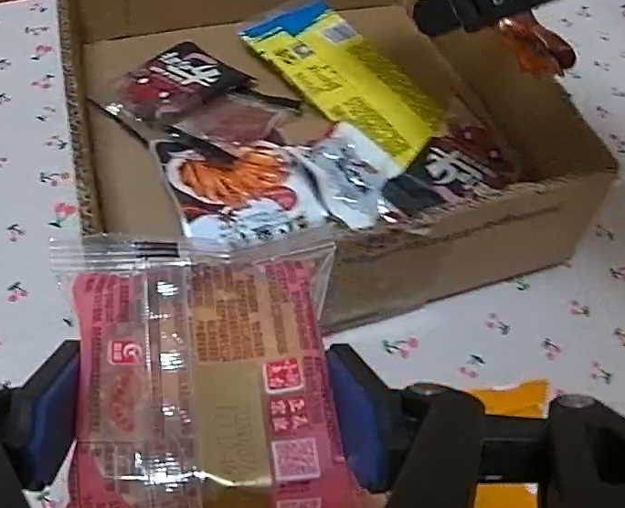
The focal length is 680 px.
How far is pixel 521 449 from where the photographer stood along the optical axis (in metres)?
0.101

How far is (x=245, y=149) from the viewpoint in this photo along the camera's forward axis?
36.8 centimetres

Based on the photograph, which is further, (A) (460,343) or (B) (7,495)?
(A) (460,343)

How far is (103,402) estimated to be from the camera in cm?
13.3

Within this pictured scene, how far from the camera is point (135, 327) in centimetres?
14.4

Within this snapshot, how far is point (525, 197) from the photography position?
0.295 m

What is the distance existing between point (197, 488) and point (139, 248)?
0.060 meters

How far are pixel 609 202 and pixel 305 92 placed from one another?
0.680 feet

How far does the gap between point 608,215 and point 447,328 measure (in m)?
0.146

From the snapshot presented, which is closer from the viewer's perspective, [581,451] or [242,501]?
[581,451]

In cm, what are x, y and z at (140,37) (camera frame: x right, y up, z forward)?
(-11.6, 14.8, 43.9)

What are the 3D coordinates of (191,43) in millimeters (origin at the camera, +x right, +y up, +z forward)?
(-77, 136, 421)

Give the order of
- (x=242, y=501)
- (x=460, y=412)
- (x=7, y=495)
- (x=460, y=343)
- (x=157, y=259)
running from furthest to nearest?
1. (x=460, y=343)
2. (x=157, y=259)
3. (x=242, y=501)
4. (x=460, y=412)
5. (x=7, y=495)

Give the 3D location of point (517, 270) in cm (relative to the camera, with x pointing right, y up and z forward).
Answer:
(11.1, -1.0, 35.6)

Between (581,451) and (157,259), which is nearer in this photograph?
(581,451)

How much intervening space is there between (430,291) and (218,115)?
154 millimetres

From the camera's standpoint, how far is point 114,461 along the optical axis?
12.6 cm

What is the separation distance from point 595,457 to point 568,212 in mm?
250

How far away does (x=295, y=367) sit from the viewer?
143 mm

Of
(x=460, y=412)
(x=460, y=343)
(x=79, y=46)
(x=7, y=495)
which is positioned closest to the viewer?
(x=7, y=495)

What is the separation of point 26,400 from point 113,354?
0.037 metres

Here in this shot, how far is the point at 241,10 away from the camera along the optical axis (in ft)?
1.491

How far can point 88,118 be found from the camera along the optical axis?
1.219 feet
